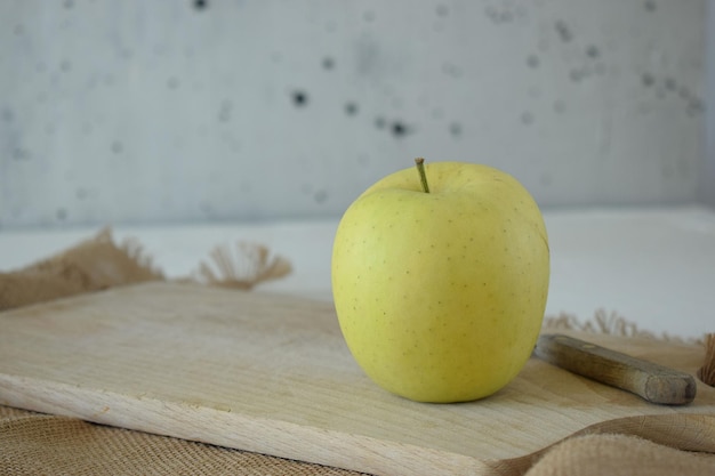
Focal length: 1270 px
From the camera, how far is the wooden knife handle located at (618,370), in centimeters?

The depth is 45.8 cm.

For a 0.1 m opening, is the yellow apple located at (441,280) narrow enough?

yes

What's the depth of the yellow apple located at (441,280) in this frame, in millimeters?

440 mm from the camera.

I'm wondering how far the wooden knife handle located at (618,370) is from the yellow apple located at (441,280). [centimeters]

My estimate is 7.5 cm.

